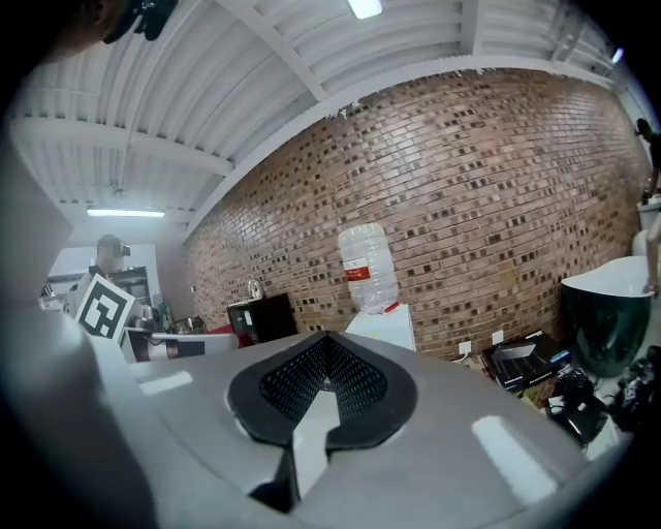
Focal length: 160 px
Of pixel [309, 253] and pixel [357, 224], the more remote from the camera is pixel [309, 253].
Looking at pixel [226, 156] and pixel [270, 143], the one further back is pixel [226, 156].
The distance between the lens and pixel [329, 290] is 1.19 m.
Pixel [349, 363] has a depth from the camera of 0.08 m.
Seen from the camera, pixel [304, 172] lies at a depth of 1.22 m.
